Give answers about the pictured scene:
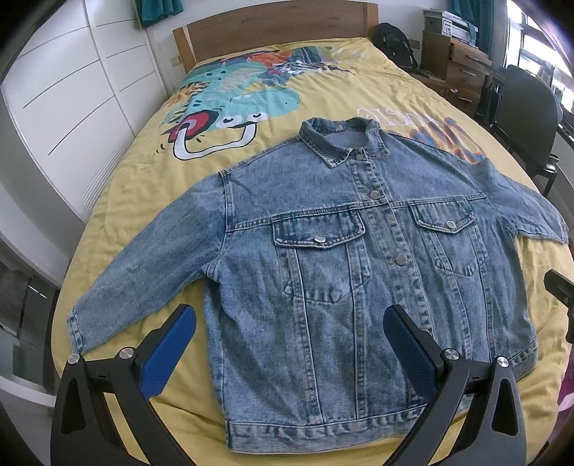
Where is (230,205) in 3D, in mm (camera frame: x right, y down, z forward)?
(-92, -57, 345)

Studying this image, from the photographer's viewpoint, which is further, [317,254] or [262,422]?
[317,254]

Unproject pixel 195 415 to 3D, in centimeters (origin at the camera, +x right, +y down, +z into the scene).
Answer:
(-11.3, 21.5, 19.0)

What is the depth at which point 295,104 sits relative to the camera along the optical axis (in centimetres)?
56.7

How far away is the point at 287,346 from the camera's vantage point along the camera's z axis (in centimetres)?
23.2

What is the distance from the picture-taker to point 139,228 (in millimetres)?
369

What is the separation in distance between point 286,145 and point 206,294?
0.325 metres

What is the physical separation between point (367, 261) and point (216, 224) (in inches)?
8.86

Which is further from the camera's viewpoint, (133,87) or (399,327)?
(133,87)

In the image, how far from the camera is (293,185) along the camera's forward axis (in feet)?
1.158

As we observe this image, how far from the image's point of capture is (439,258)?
0.834 feet

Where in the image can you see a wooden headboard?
(273,29)

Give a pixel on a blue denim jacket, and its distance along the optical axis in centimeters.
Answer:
(344, 258), 28.1 centimeters

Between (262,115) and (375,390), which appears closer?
(375,390)

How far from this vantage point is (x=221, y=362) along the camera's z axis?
0.732 feet

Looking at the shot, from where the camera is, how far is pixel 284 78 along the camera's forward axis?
0.771 meters

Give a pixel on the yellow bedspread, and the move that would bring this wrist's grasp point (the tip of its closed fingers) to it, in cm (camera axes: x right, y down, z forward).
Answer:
(150, 186), offset (-32.8, -16.5, 31.2)

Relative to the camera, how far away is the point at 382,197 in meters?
0.318

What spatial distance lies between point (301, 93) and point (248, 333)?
0.722 metres

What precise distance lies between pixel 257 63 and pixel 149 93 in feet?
2.910
